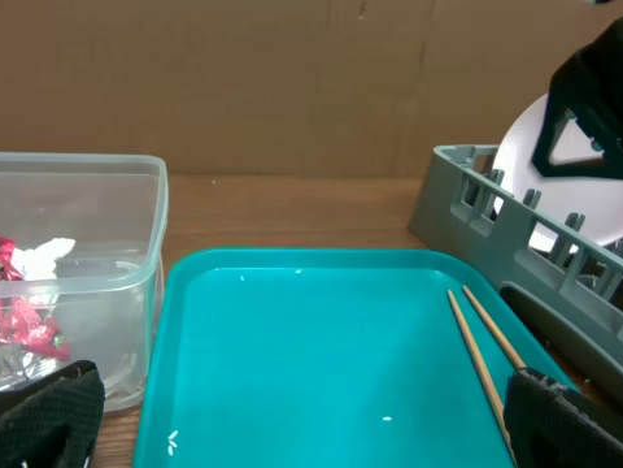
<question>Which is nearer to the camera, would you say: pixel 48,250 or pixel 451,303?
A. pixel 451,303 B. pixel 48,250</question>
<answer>B.</answer>
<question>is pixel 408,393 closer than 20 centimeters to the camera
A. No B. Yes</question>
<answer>A.</answer>
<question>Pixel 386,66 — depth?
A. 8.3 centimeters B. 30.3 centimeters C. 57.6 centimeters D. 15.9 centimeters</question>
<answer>C.</answer>
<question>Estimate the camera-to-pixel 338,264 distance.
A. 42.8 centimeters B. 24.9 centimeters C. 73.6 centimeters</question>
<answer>A.</answer>
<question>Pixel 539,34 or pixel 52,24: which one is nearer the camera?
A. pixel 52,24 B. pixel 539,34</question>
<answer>A.</answer>
